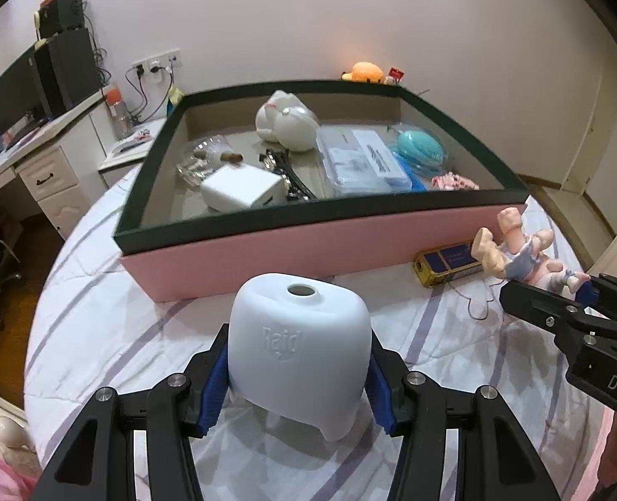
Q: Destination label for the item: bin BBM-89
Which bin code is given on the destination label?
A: BBM-89
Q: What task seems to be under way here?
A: Picking and placing small items
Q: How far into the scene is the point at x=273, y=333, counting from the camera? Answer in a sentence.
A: The point at x=273, y=333 has a depth from the camera of 7 cm.
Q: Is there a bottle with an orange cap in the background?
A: Yes, a bottle with an orange cap stands in the background on the left.
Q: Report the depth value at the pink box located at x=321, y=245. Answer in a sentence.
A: The z-distance from the camera to the pink box located at x=321, y=245 is 13 cm.
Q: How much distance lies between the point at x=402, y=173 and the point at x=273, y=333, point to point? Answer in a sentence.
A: Measured in 3D, the distance from the point at x=402, y=173 to the point at x=273, y=333 is 15 cm.
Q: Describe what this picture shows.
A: A black gripper with blue pads holds a white plastic object over a round table with a striped cloth, in front of an open pink box with a dark green rim full of small items, while another gripper holds a small doll-like figure on the right.
